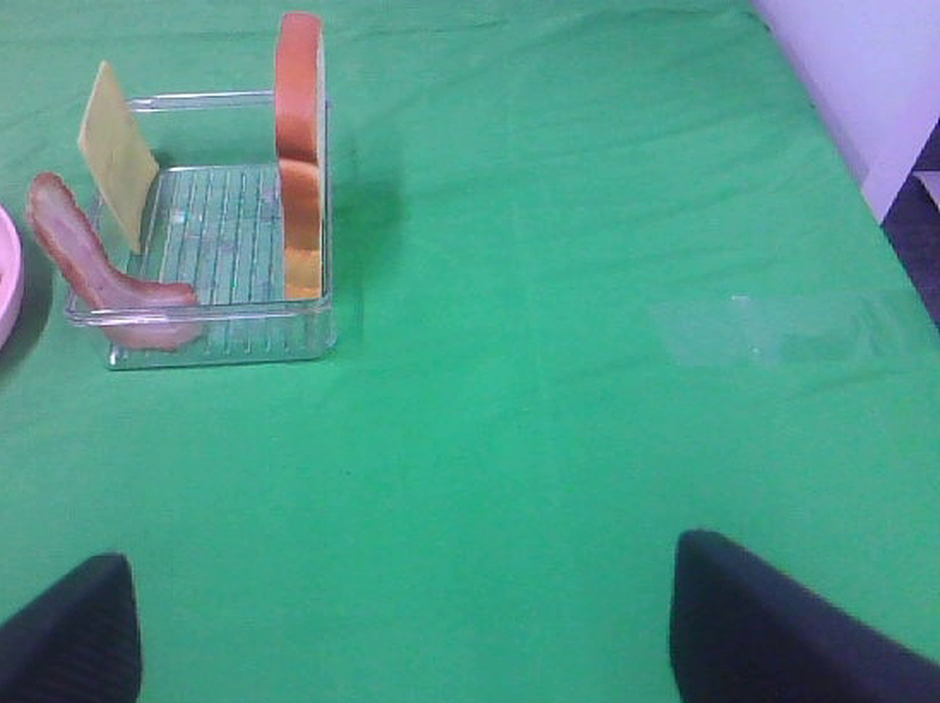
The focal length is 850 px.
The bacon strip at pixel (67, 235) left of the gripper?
Yes.
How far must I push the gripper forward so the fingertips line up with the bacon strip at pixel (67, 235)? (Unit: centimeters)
33 cm ahead.
